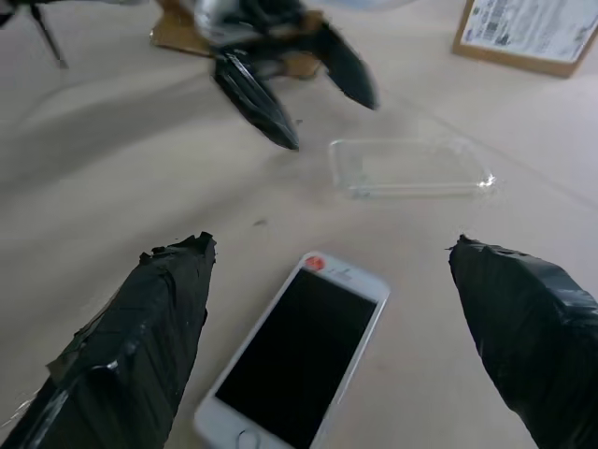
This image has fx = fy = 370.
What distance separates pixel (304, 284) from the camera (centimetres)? 21.5
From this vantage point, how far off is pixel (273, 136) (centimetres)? 24.7
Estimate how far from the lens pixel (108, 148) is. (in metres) 0.299
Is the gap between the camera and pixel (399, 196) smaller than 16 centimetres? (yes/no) No.
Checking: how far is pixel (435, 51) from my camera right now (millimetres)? 449
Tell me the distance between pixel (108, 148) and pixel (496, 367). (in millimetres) 308
